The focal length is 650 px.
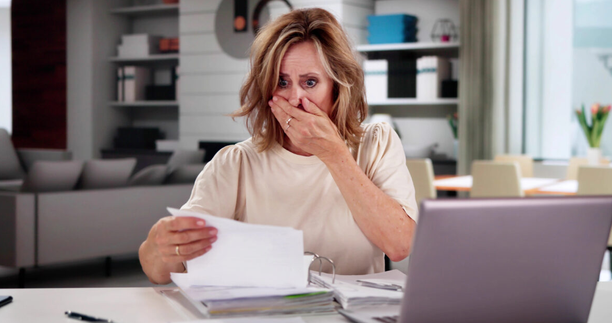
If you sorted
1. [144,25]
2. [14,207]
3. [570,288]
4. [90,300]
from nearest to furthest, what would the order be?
[570,288]
[90,300]
[14,207]
[144,25]

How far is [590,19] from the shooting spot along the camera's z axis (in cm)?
561

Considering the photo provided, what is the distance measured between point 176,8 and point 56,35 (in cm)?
163

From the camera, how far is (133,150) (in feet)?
23.1

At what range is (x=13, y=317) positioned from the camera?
1.05 meters

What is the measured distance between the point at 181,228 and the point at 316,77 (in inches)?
20.9

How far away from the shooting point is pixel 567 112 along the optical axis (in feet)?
18.7

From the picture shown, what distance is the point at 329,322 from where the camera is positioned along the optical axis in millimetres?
1014

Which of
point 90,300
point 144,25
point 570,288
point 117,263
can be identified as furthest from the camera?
point 144,25

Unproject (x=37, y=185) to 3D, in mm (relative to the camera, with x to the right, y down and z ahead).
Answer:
(-1624, 146, 3943)

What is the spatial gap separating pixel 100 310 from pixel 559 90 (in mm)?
5349

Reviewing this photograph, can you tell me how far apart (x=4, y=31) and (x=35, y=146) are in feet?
5.71

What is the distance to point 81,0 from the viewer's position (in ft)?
23.5

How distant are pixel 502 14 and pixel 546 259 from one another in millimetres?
5104

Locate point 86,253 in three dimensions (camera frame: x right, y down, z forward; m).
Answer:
(-1.40, 0.59, 4.17)

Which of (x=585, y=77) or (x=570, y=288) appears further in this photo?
(x=585, y=77)

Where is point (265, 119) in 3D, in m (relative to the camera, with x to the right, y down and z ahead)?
(-0.09, -0.10, 1.50)

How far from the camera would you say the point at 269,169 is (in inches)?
58.4

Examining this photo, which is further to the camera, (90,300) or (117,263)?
(117,263)

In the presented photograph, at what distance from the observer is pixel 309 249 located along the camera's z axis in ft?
4.73

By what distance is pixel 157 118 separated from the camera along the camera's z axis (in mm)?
7517

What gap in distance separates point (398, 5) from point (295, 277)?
5306 mm

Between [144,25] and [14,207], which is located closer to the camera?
[14,207]
